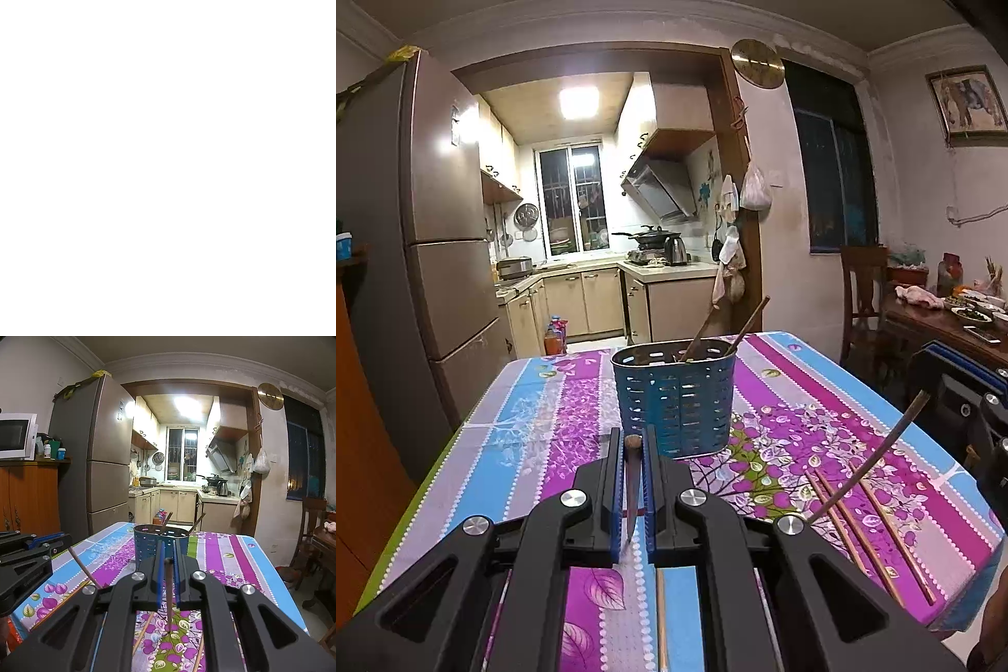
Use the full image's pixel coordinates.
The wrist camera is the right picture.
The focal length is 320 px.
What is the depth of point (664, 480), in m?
0.091
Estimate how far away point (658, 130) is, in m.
1.530
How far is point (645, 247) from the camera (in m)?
2.390
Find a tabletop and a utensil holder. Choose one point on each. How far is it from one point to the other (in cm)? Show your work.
Tabletop: at (813, 393), depth ~ 50.7 cm
Utensil holder: at (676, 401), depth ~ 37.2 cm
Offset across the image ~ 27.8 cm
Depth offset = 50.7 - 37.2 = 13.5 cm
Straight-line distance = sqrt(offset across the image**2 + depth offset**2) = sqrt(27.8**2 + 13.5**2) = 30.9 cm
